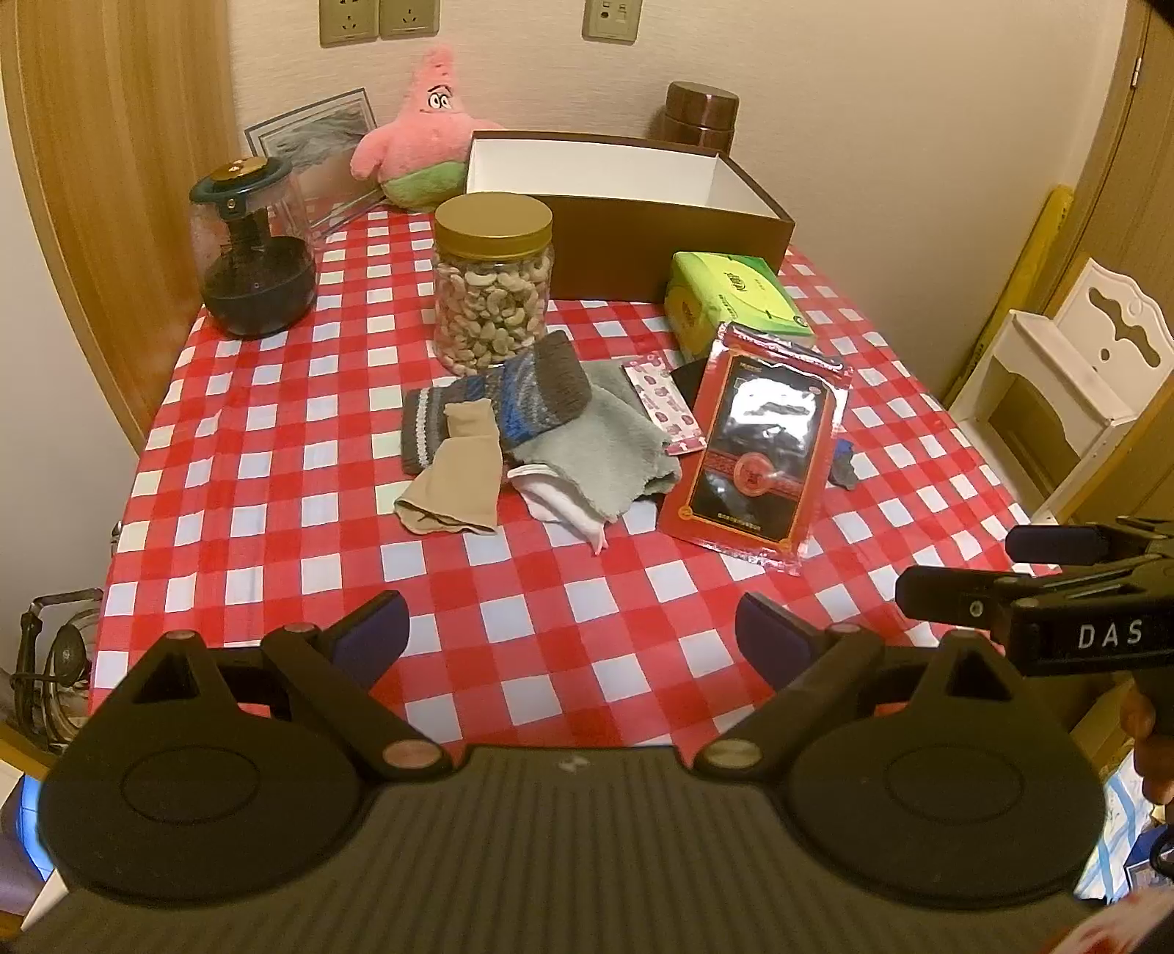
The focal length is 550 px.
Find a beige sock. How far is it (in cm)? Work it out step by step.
Location: (454, 494)
Opposite edges: (448, 404), (448, 531)
Span in the image = 531 − 404 = 127 px
True span ≈ 8.6 cm
Distance from the camera = focal length × true span / span in the image = 550 × 8.6 / 127 = 37.2 cm
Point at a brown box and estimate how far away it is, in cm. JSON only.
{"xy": [629, 203], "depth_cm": 47.9}
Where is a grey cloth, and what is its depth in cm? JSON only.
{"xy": [609, 452], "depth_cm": 36.8}
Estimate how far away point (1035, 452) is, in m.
1.239
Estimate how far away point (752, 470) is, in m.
0.371
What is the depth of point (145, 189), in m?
0.349
